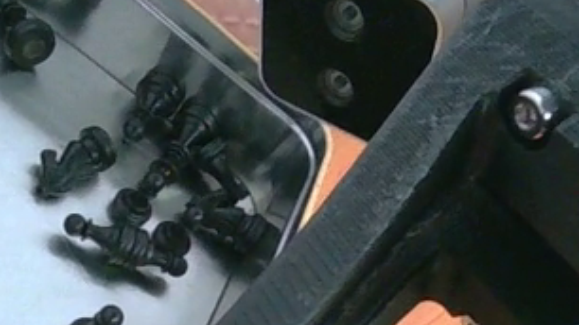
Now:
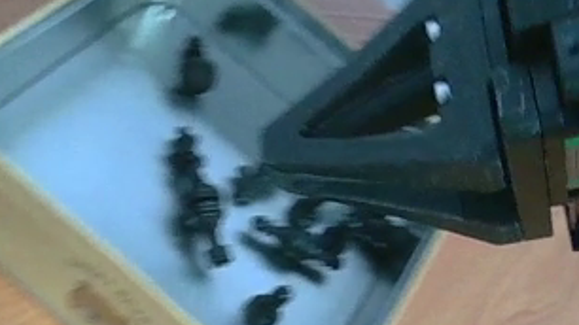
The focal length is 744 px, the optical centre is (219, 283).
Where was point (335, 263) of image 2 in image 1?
[179, 267]
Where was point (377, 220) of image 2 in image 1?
[226, 209]
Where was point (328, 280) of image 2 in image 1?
[171, 289]
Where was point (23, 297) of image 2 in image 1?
out of view
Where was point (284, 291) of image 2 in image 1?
[114, 313]
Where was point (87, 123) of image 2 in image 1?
out of view
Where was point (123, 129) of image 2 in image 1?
out of view
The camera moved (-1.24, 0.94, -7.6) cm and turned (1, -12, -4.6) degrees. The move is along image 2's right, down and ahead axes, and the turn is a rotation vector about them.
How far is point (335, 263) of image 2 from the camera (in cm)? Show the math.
Match in image 1: (179, 267)
Lens distortion: small
With the camera's turn undone = (179, 267) rotated by (-1, 12, 4.6) degrees = (337, 283)
Parallax in y = 283 - 263 = 20 px
Pixels from centre = 283 - 283 = 0 px
Depth = (focal length * move down - pixels from centre * move ahead) / parallax = (744 * 0.94 - 0 * (-7.6)) / 20 = (699.36 - 0) / 20 = 699.36 / 20 = 35.0 cm
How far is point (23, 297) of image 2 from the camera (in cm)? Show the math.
Match in image 1: out of view, so can't triangulate
Depth ~ 28.8 cm
